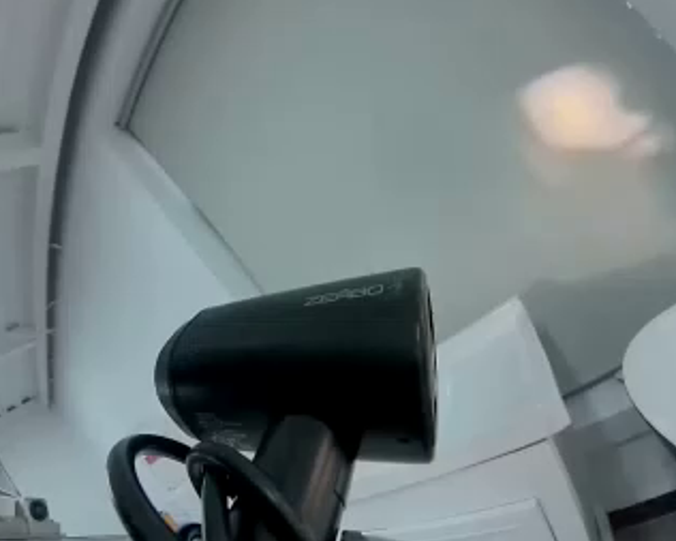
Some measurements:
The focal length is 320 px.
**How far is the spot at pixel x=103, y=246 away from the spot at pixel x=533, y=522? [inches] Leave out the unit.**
76.9

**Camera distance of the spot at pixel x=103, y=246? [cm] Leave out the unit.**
146.0

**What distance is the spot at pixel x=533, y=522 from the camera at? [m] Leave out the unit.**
0.379

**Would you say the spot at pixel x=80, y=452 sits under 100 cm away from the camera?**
No

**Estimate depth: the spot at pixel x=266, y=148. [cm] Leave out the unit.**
116.2

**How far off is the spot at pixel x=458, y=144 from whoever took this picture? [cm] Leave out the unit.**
92.2

